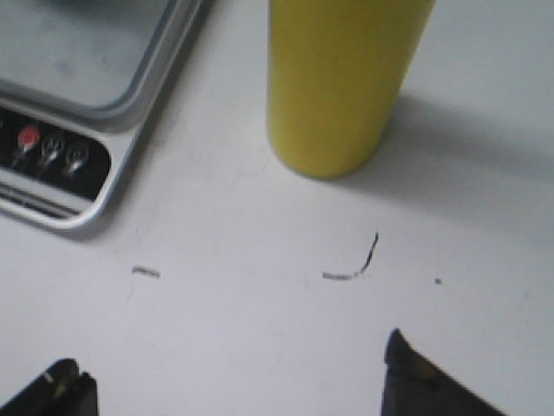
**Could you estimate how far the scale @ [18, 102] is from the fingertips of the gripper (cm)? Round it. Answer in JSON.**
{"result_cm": 23}

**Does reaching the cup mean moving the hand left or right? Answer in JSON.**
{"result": "right"}

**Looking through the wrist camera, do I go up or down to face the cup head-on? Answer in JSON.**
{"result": "up"}

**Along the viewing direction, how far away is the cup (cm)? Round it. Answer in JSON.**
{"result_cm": 20}

